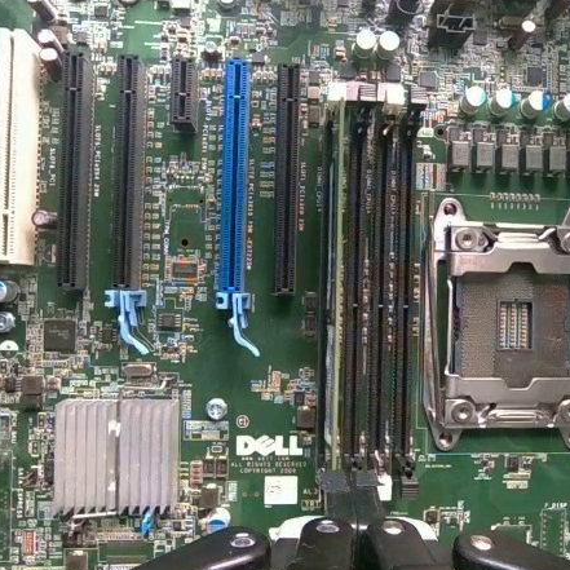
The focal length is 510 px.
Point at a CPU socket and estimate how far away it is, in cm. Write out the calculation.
Position in the image: (513, 312)
Opposite edges: (515, 224), (515, 428)
Apparent size = 428 - 224 = 204 px
Actual size ~ 8.4 cm
Distance = focal length * actual size / apparent size = 510 * 8.4 / 204 = 21.0 cm
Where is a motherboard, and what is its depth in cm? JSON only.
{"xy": [290, 235], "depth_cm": 20.2}
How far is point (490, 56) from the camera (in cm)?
21.4
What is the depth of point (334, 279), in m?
0.203
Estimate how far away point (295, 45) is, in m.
0.207
